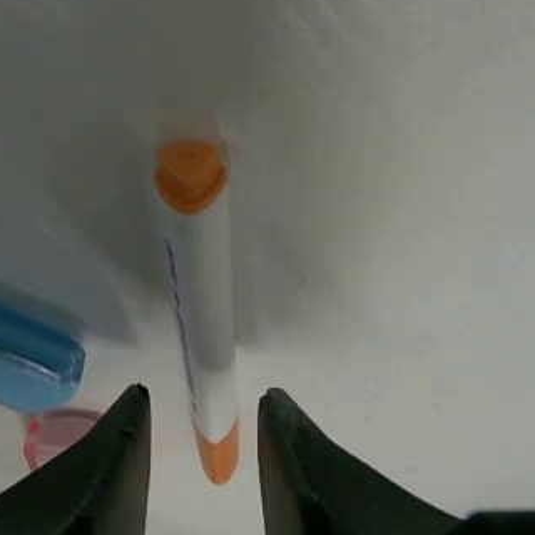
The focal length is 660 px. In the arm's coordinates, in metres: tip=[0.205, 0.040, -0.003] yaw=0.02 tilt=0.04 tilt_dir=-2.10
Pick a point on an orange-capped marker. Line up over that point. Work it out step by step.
Orange-capped marker: pixel (191, 174)
Going straight down, the gripper lands at: (204, 364)
Offset right in the picture ≈ -0.002 m
Offset up in the picture ≈ 0.058 m
Picture right, in the arm's axes = (cos(yaw), sin(yaw)) = (cos(0.02), sin(0.02)) = (1.000, 0.020)
Picture up, in the arm's axes = (-sin(yaw), cos(yaw)) = (-0.020, 1.000)
Move = offset right · picture right + offset up · picture up = -0.002 · (1.000, 0.020) + 0.058 · (-0.020, 1.000) = (-0.003, 0.058) m
Target = tip + move = (0.205, 0.040) + (-0.003, 0.058) = (0.202, 0.098) m
Distance to move = √((-0.003)² + 0.058²) = 0.058 m
Lined up to begin with (within 0.02 m)? 0.058 ≥ 0.02, so no
